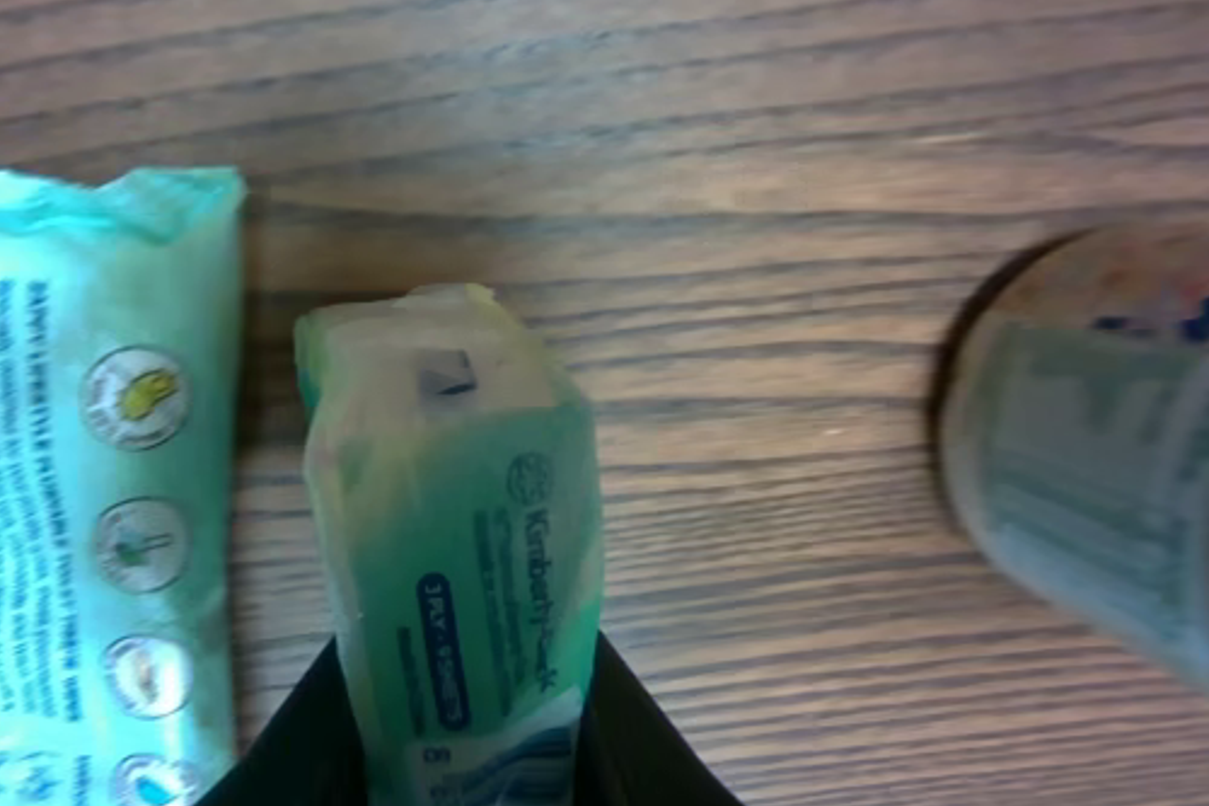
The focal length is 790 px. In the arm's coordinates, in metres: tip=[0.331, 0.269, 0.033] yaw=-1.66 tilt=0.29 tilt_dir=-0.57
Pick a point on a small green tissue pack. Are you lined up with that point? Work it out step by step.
Small green tissue pack: pixel (455, 524)
Going straight down, the gripper lands at: (494, 662)
Error right in the image ≈ -0.006 m
Error up in the image ≈ 0.026 m
Image right, in the arm's axes = (cos(yaw), sin(yaw)) = (cos(-1.66), sin(-1.66)) = (-0.089, -0.996)
Image up, in the arm's axes = (-sin(yaw), cos(yaw)) = (0.996, -0.089)
Move = error right × image right + error up × image up = -0.006 × (-0.089, -0.996) + 0.026 × (0.996, -0.089) = (0.026, 0.004) m
Goal = tip + move = (0.331, 0.269) + (0.026, 0.004) = (0.357, 0.273) m
Distance to move = √(0.026² + 0.004²) = 0.026 m
Lined up (within 0.02 m)? 0.026 ≥ 0.02, so no
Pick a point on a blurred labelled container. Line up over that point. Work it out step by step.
Blurred labelled container: pixel (1132, 475)
Going straight down, the gripper lands at: (494, 662)
Error right in the image ≈ 0.079 m
Error up in the image ≈ 0.022 m
Image right, in the arm's axes = (cos(yaw), sin(yaw)) = (cos(-1.66), sin(-1.66)) = (-0.089, -0.996)
Image up, in the arm's axes = (-sin(yaw), cos(yaw)) = (0.996, -0.089)
Move = error right × image right + error up × image up = 0.079 × (-0.089, -0.996) + 0.022 × (0.996, -0.089) = (0.015, -0.081) m
Goal = tip + move = (0.331, 0.269) + (0.015, -0.081) = (0.346, 0.188) m
Distance to move = √(0.015² + (-0.081)²) = 0.082 m
Lined up already (within 0.02 m)? 0.082 ≥ 0.02, so no
